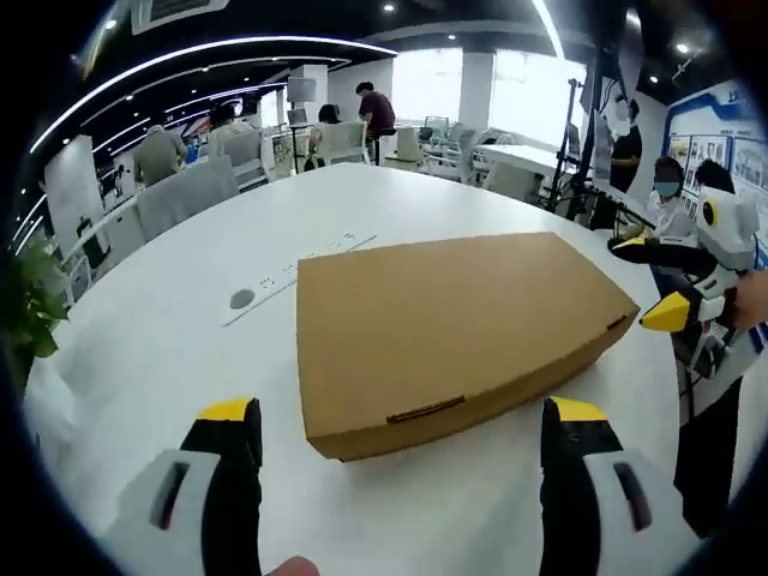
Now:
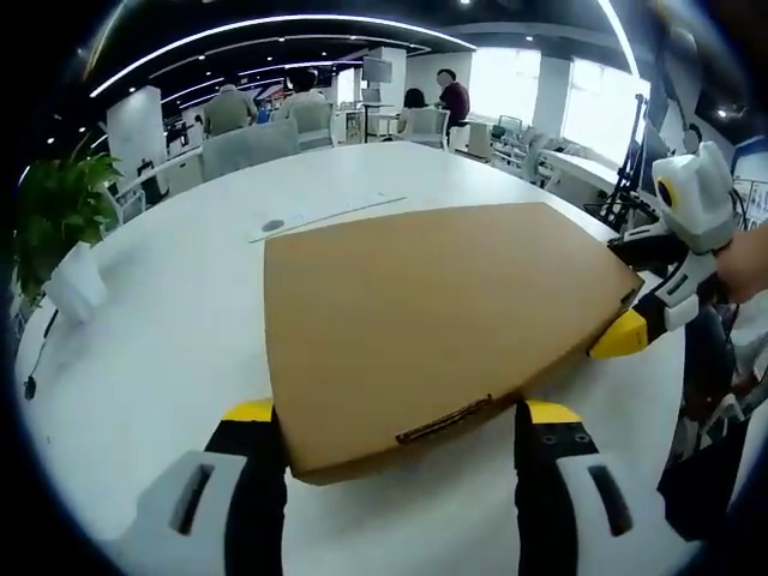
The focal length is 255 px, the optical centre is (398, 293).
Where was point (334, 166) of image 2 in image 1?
[280, 205]
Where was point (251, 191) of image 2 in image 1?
[200, 250]
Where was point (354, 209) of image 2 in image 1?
hidden
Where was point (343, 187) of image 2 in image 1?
[303, 233]
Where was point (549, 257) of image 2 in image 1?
[575, 310]
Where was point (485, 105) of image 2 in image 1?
[409, 108]
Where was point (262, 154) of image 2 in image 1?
[199, 199]
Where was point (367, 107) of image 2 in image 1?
[294, 129]
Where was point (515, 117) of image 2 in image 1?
[441, 115]
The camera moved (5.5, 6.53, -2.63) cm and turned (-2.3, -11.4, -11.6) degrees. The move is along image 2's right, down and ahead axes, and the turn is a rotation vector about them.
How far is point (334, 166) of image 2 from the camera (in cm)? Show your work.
Same point in image 1: (280, 205)
Lens distortion: too large to triangulate
Depth by eye ~ 63.7 cm
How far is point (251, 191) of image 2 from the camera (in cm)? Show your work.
Same point in image 1: (200, 250)
Lens distortion: too large to triangulate
Depth by eye ~ 51.3 cm
